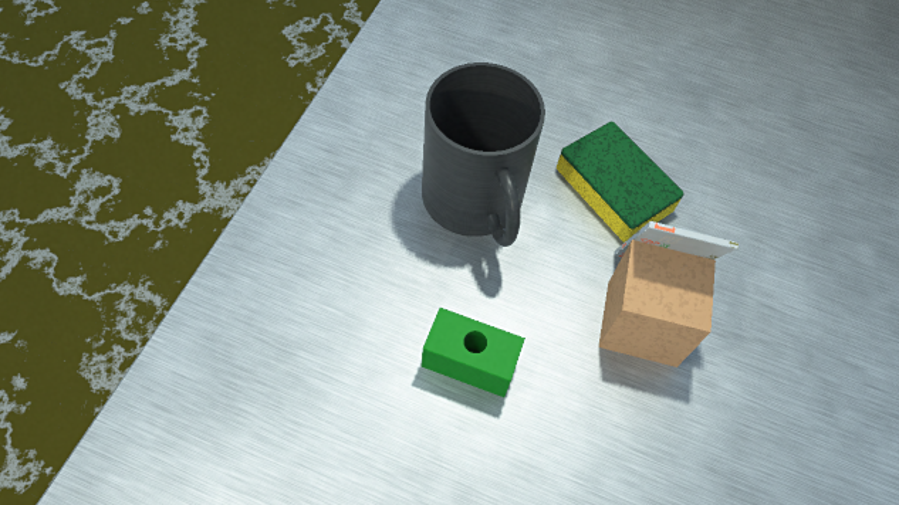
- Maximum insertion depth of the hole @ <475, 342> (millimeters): 33
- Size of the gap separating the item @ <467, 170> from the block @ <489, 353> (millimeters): 61
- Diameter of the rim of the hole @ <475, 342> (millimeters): 16
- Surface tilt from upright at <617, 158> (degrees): 90
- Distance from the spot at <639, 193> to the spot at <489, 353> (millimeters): 187
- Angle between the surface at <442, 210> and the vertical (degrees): 0
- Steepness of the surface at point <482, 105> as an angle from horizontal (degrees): 90
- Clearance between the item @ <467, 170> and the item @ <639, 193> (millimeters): 34
